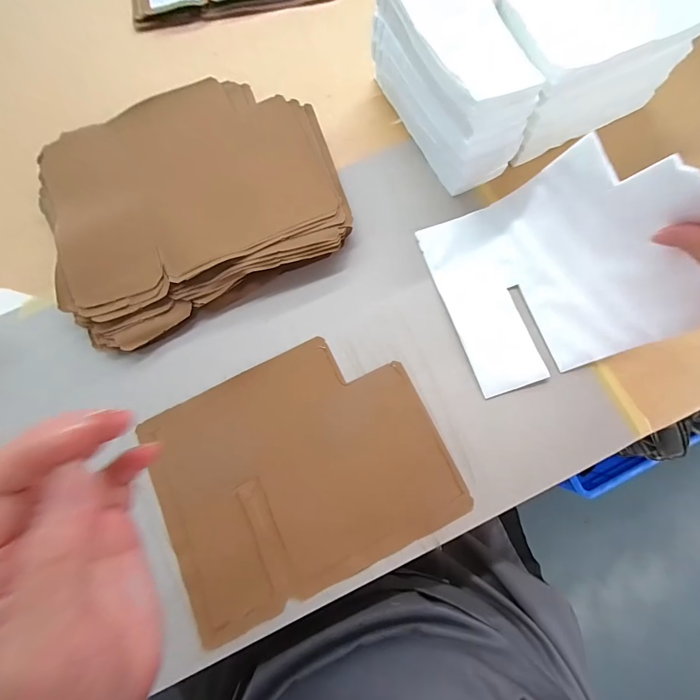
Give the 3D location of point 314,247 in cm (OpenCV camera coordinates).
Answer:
(-3.4, -9.7, 32.7)

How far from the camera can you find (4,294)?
34.5 cm

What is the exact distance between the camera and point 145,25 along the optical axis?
40.8 centimetres

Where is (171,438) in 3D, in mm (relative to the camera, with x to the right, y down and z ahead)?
(-159, 79, 309)

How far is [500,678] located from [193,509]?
26.9cm

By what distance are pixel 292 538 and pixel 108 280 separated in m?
0.286

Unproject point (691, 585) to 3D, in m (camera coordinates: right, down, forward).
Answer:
(0.874, 0.603, 0.888)

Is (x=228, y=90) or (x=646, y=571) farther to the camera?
(x=646, y=571)

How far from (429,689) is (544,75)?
1.552 ft

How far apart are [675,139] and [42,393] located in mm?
735

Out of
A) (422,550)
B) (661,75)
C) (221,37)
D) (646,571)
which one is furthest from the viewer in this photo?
(646,571)

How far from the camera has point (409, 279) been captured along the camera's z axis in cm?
34.2

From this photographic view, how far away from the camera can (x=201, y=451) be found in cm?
30.7

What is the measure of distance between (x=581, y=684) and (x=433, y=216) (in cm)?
46.0

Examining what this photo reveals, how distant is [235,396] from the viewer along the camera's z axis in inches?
12.50

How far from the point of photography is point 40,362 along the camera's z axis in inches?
14.98

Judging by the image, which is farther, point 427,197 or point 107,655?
point 427,197

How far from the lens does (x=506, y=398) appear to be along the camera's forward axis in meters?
0.314

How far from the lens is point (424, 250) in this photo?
346 mm

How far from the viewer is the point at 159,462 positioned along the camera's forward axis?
307 millimetres

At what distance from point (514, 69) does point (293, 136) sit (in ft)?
0.663

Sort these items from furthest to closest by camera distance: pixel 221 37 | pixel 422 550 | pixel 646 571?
pixel 646 571 → pixel 221 37 → pixel 422 550

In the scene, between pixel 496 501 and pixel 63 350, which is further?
pixel 63 350
